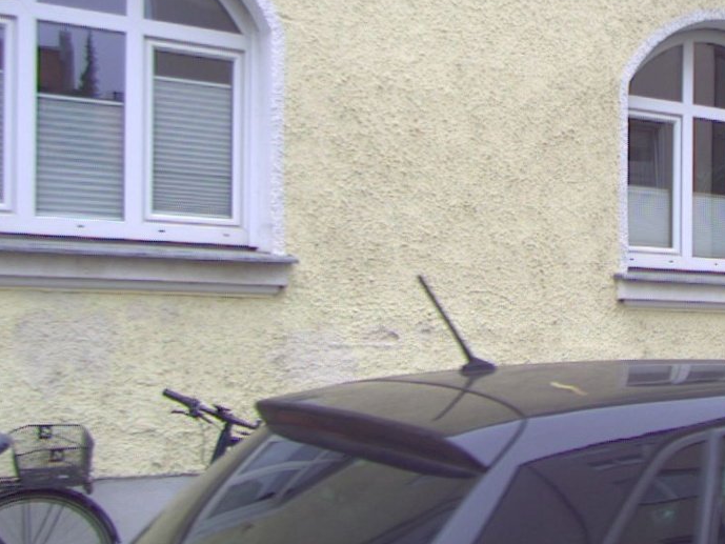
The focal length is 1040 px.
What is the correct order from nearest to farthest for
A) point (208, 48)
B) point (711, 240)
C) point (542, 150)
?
point (208, 48)
point (542, 150)
point (711, 240)

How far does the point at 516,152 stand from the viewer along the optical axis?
19.2 ft

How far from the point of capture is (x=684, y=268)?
21.1 feet

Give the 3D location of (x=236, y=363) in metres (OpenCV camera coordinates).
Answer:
(-0.60, 0.44, 5.30)

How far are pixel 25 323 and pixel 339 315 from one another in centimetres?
144

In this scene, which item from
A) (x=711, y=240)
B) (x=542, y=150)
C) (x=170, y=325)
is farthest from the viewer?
(x=711, y=240)

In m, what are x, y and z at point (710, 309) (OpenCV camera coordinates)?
(2.19, 0.22, 6.29)

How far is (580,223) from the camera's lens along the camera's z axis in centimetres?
600

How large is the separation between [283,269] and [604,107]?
7.05ft

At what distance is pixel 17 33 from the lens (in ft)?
17.2

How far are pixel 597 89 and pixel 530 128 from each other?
0.56m

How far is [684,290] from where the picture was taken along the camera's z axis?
6.14 m

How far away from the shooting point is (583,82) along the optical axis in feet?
19.9

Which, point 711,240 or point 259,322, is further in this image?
point 711,240

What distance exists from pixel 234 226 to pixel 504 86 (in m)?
1.65

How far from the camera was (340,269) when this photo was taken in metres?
5.48

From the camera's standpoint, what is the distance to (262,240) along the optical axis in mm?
5399

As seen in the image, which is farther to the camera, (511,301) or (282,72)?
(511,301)

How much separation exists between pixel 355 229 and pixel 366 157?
369 millimetres

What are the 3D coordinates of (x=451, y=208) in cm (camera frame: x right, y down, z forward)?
(50, -33, 572)

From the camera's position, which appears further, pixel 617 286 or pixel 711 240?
pixel 711 240

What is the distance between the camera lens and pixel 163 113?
5.53 metres

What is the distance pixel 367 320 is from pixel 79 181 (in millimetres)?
1519
